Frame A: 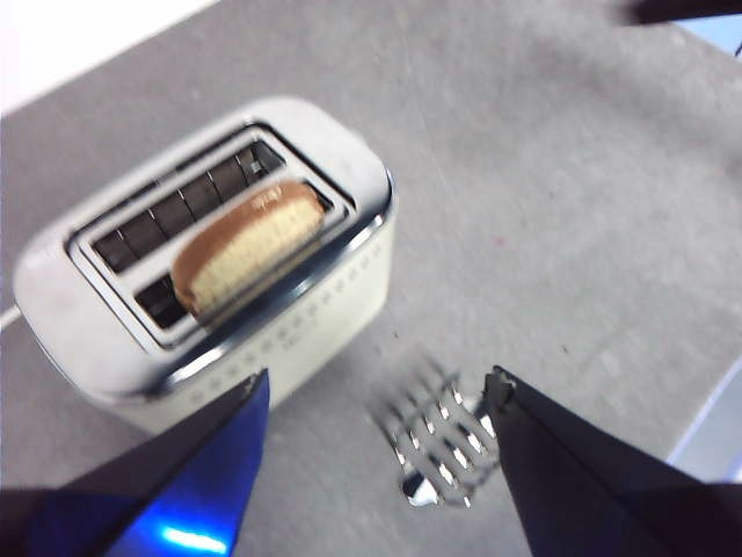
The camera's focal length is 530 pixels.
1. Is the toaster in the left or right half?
left
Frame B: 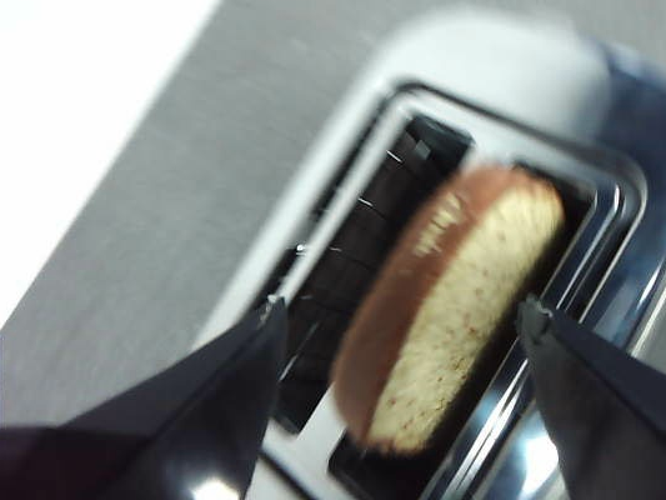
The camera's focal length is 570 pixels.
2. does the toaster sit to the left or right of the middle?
right
